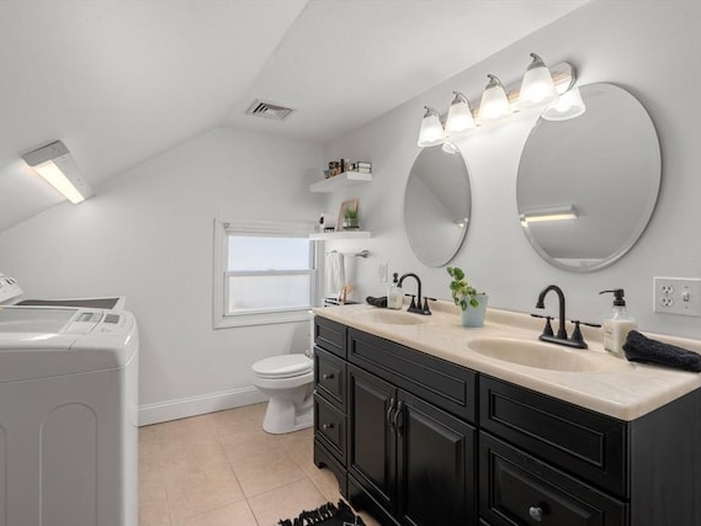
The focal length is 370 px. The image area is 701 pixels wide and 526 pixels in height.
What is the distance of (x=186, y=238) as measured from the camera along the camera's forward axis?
2.98m

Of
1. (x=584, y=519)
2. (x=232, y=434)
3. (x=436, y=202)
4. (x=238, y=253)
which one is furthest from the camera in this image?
(x=238, y=253)

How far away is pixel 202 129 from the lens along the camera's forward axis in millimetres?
2869

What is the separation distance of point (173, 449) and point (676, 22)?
3.32 m

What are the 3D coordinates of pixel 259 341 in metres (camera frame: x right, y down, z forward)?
(-0.82, 0.70, 3.29)

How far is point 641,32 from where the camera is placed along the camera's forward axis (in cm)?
136

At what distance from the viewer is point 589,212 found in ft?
5.00

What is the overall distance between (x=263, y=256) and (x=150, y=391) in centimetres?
140

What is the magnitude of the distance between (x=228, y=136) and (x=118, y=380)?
2.48 metres

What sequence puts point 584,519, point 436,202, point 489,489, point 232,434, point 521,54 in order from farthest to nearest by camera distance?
point 232,434 → point 436,202 → point 521,54 → point 489,489 → point 584,519

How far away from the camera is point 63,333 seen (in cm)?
112

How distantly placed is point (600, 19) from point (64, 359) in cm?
221

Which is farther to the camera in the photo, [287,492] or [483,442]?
[287,492]

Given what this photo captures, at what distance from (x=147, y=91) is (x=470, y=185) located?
1.63m

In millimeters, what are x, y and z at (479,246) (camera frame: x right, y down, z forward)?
(691, -85, 1997)

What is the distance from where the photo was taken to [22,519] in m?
1.01

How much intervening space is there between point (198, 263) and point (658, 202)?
290cm

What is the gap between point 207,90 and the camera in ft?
6.55

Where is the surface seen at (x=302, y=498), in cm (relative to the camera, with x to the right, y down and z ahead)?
(-26, 126, 198)

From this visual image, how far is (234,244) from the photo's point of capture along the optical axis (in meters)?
3.25

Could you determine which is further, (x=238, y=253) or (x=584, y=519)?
(x=238, y=253)

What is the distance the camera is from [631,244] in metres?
1.39

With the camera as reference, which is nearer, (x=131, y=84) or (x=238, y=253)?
(x=131, y=84)
